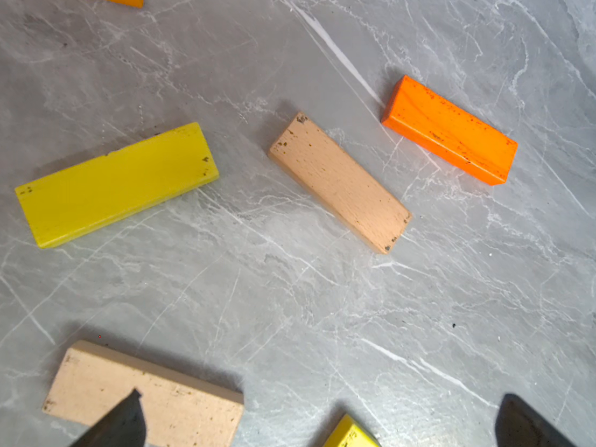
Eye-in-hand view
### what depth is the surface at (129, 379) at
184 millimetres

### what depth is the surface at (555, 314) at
243 millimetres

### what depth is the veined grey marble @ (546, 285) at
243 millimetres

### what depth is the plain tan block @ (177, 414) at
187 millimetres

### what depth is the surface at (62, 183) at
183 millimetres

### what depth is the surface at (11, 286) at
191 millimetres

